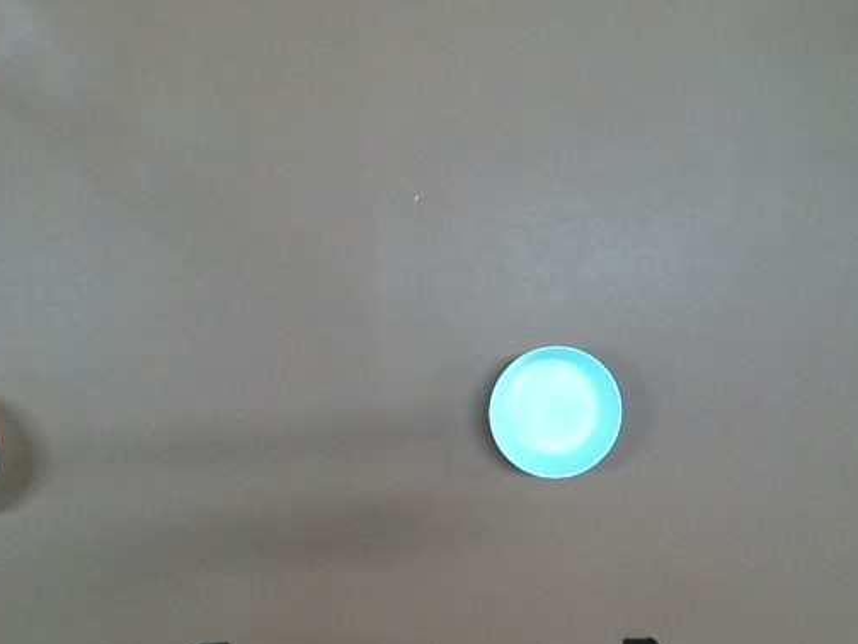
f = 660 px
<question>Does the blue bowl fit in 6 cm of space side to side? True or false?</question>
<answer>false</answer>
